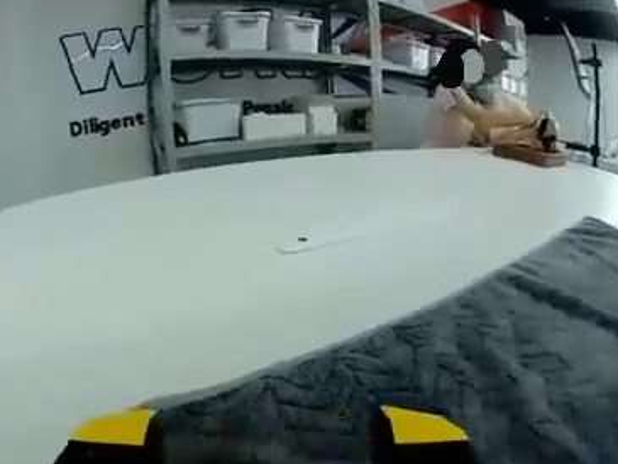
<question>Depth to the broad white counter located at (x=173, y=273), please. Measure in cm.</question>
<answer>31.3 centimetres</answer>
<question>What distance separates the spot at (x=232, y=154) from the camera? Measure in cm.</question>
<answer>256.9 centimetres</answer>
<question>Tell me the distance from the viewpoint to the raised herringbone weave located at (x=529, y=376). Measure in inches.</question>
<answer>6.8 inches</answer>
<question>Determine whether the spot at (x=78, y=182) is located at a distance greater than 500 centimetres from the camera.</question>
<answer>No</answer>
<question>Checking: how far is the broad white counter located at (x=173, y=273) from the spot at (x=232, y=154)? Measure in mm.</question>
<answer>2376 millimetres</answer>
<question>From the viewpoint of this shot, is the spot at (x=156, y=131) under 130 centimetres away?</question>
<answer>No</answer>
